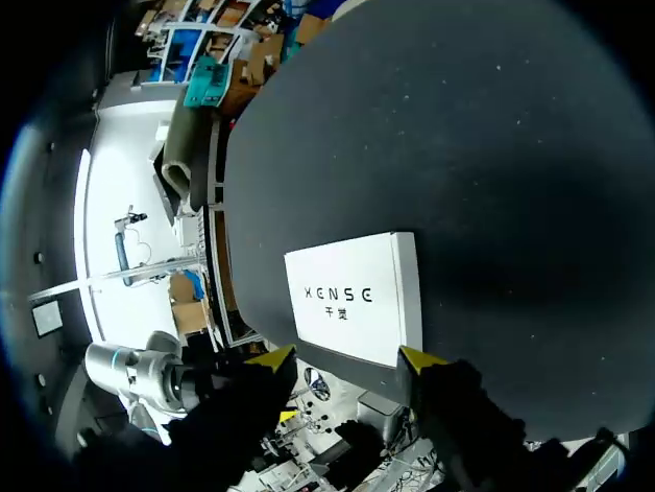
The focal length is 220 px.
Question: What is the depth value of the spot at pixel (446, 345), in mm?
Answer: about 196 mm

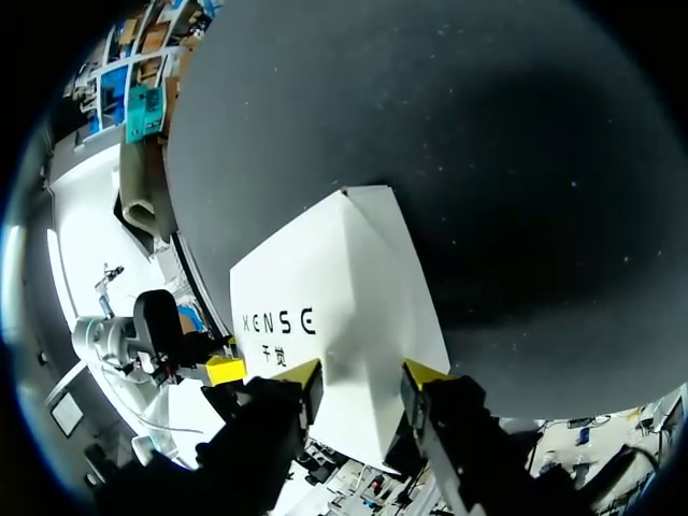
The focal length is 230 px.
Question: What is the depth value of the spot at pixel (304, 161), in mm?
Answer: about 155 mm

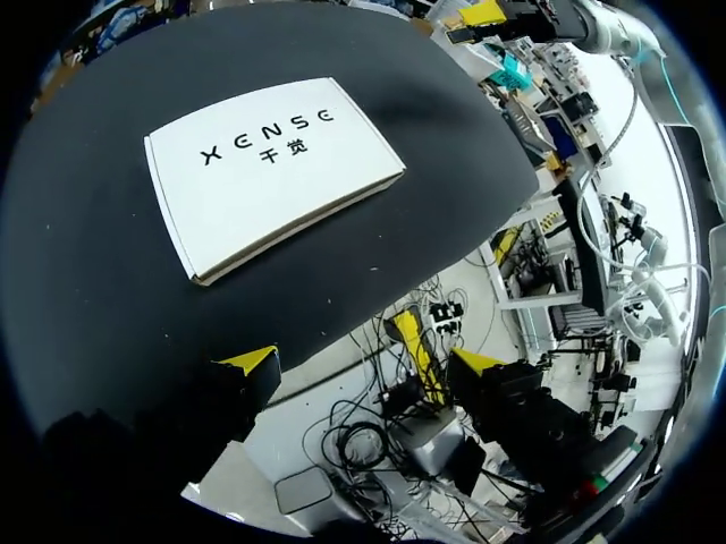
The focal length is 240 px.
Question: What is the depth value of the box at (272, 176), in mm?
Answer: about 156 mm

